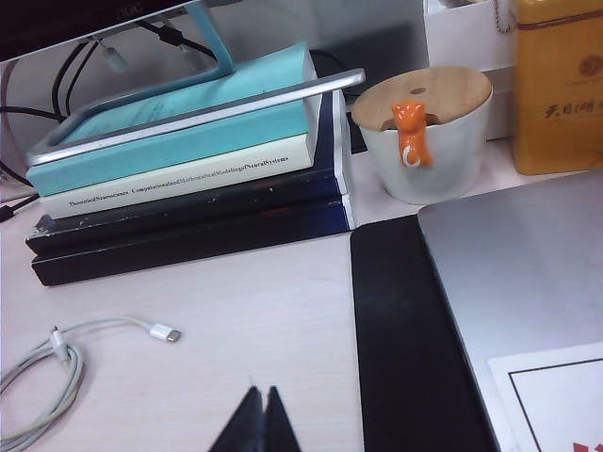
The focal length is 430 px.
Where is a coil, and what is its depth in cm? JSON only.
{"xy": [42, 377], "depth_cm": 30.2}
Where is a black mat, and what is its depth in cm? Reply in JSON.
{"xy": [405, 347], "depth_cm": 24.0}
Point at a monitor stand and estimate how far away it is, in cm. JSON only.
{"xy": [214, 40], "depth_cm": 42.0}
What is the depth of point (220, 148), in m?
0.355
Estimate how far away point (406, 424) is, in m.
0.206
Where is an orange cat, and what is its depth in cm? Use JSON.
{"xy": [420, 130], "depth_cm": 28.9}
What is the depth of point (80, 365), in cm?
29.7
